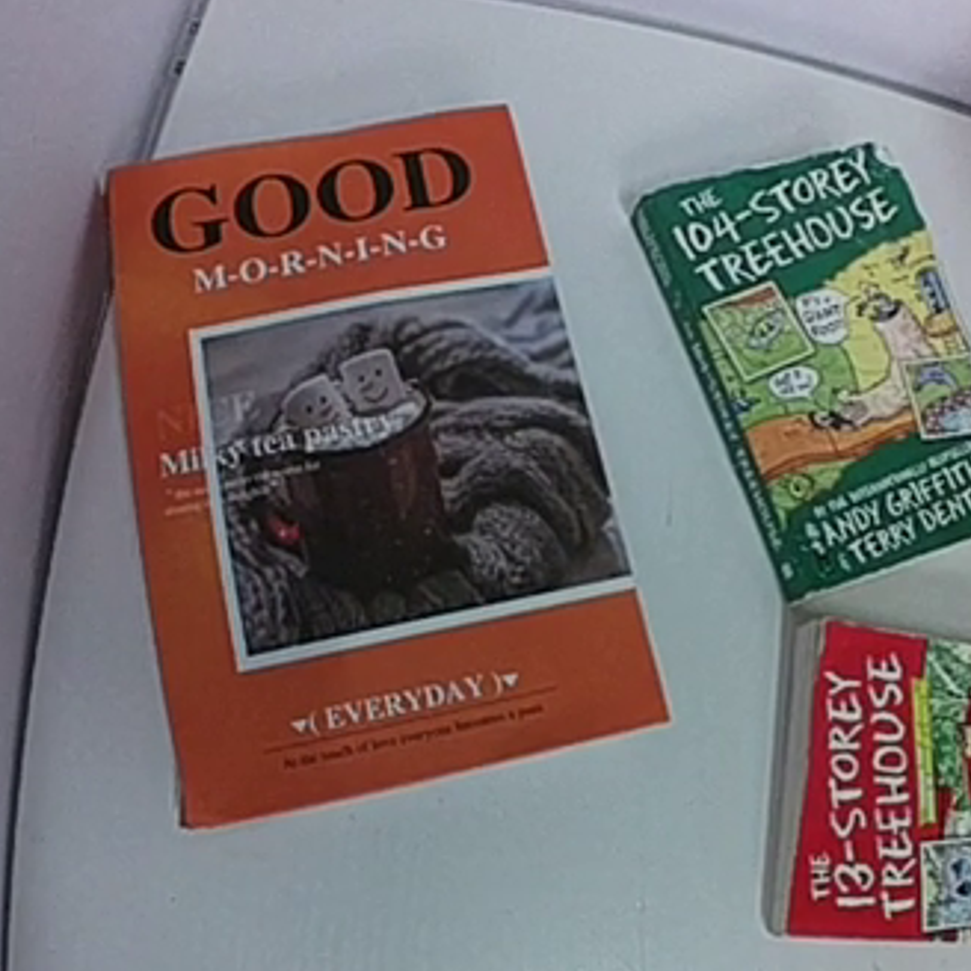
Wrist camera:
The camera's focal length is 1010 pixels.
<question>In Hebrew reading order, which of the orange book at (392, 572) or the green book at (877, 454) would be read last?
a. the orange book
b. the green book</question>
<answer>a. the orange book</answer>
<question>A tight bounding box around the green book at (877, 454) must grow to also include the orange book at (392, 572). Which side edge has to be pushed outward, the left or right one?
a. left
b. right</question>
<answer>a. left</answer>
